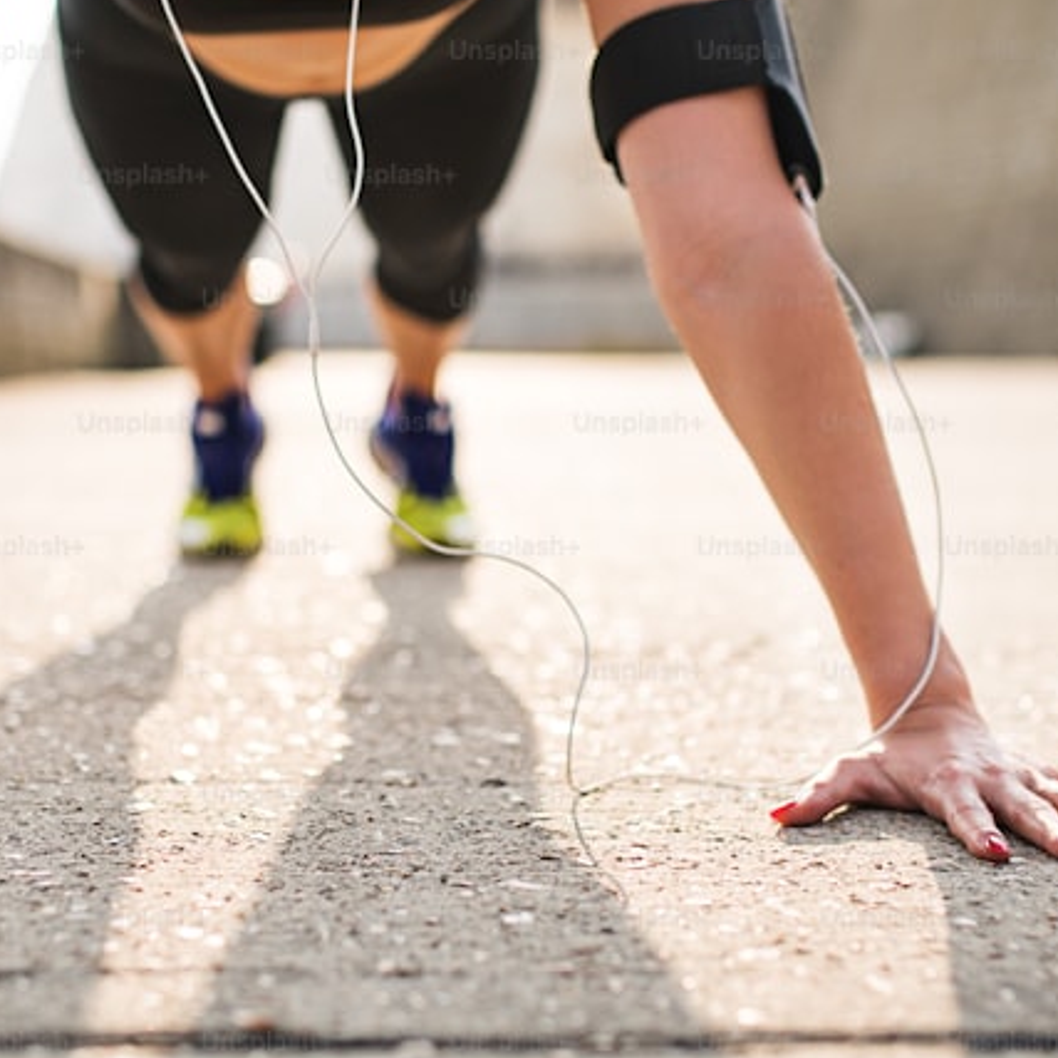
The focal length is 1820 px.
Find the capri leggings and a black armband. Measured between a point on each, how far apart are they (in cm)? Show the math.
Capri leggings: at (400, 120), depth ≈ 134.0 cm
Black armband: at (709, 65), depth ≈ 81.1 cm
Offset in the image plane ≈ 17.5 cm
Depth offset = 134.0 − 81.1 = 52.9 cm
Straight-line distance = √(offset in the image plane² + depth offset²) = √(17.5² + 52.9²) = 55.7 cm
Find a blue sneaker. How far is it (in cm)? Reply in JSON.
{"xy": [224, 481], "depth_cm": 159.9}
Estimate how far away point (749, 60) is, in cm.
81.5
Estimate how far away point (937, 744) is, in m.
0.760
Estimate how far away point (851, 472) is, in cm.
77.1
